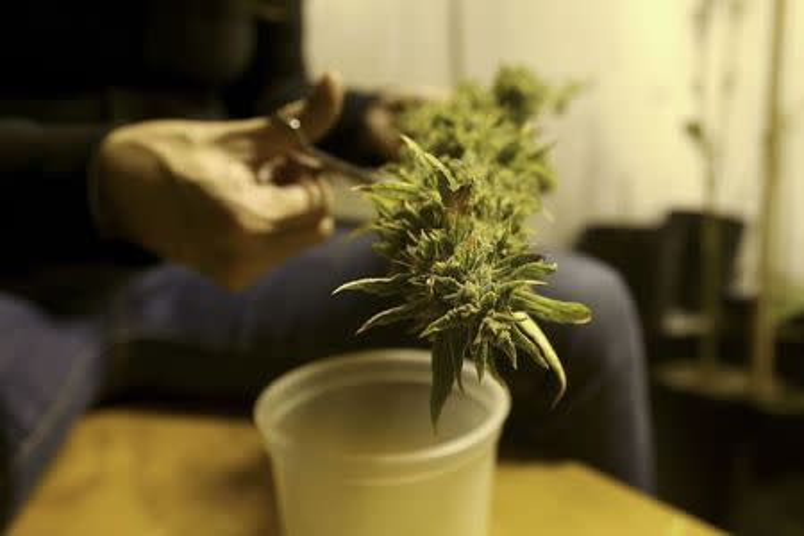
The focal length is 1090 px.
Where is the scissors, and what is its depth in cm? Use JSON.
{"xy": [326, 156], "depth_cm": 59.4}
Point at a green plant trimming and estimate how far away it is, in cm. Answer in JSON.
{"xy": [470, 229], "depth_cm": 40.3}
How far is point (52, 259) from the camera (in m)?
0.759
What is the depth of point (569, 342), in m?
0.649
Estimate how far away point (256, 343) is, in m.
0.698
